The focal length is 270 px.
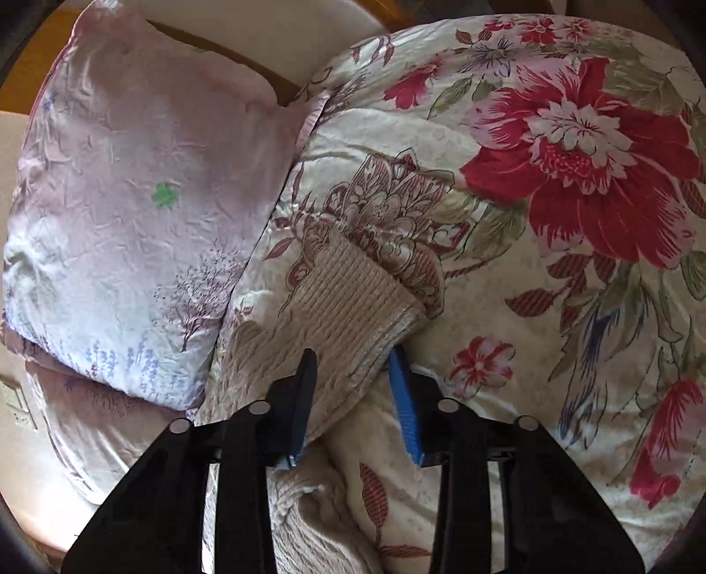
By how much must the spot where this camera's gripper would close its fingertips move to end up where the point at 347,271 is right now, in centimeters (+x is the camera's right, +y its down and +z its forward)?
(-0.4, -4.4, 1.2)

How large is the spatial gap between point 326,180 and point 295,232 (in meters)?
0.05

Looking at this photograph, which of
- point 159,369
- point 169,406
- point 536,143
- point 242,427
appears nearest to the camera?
point 242,427

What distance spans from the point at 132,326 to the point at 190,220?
0.13 metres

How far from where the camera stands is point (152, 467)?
4.3 cm

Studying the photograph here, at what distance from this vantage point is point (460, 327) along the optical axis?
0.10 m

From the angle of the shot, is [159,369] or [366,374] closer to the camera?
[366,374]

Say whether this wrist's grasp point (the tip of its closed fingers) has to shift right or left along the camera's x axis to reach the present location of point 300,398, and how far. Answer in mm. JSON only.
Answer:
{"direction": "left", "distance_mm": 18}

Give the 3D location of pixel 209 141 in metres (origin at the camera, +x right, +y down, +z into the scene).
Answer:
(-0.122, -0.124, 0.185)

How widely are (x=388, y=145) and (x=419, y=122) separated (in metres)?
0.03

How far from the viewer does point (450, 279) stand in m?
0.11

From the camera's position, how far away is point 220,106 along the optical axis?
0.19 metres

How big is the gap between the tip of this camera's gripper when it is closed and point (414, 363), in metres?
0.03

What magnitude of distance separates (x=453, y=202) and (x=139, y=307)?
0.28m

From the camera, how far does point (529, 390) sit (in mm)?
76

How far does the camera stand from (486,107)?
0.368 ft

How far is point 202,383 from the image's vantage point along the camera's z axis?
30.3 cm

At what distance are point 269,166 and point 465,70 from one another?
0.20 metres

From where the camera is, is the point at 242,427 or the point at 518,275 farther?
the point at 518,275

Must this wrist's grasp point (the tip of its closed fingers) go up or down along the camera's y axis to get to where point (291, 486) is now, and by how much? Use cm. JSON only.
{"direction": "down", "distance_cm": 7.5}

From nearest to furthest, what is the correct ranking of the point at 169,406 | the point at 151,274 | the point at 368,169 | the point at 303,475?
1. the point at 303,475
2. the point at 368,169
3. the point at 151,274
4. the point at 169,406

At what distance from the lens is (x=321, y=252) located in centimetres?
18.6

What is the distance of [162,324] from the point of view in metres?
0.23

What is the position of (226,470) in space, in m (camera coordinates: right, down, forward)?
(-0.030, 0.043, 0.048)

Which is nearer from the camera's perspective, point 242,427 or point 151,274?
point 242,427

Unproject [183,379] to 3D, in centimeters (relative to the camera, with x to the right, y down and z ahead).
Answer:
(-21.4, 11.7, 28.1)

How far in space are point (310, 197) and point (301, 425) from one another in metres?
0.19
